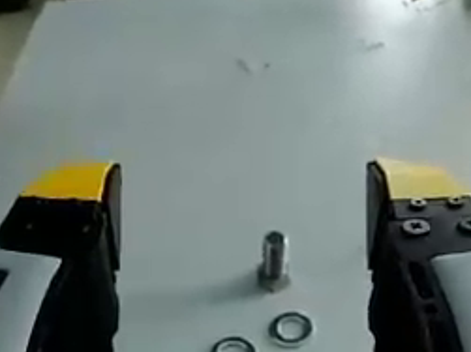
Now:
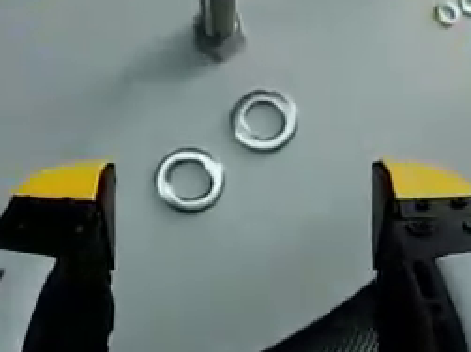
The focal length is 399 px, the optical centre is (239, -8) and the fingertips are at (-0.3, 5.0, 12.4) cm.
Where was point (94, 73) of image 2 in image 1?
[181, 288]
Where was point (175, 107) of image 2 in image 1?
[236, 314]
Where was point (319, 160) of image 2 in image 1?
out of view
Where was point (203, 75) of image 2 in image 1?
[258, 299]
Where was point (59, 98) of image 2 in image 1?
[158, 294]
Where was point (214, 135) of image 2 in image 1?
[258, 333]
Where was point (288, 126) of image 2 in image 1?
[310, 334]
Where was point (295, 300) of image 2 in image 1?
out of view
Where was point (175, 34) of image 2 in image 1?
[243, 273]
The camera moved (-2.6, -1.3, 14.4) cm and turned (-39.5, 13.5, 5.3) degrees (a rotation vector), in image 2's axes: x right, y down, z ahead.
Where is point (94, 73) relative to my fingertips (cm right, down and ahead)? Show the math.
Same point in image 1: (181, 288)
Lens distortion: too large to triangulate
Estimated depth ≈ 22.4 cm
Right of the camera ≈ -8.7 cm
Down from the camera ≈ 4.9 cm
Offset = (right, down, depth) − fingertips = (-8.7, 4.9, 22.4) − (-0.3, 5.0, 12.4) = (-8.4, -0.1, 10.0) cm
Is that point where the fingertips would close? no
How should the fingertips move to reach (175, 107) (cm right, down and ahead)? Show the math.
Same point in image 1: (236, 314)
Lens distortion: too large to triangulate
Estimated depth ≈ 21.5 cm
Right of the camera ≈ -3.6 cm
Down from the camera ≈ 6.5 cm
Offset = (right, down, depth) − fingertips = (-3.6, 6.5, 21.5) − (-0.3, 5.0, 12.4) = (-3.3, 1.5, 9.1) cm
Is that point where the fingertips would close? no
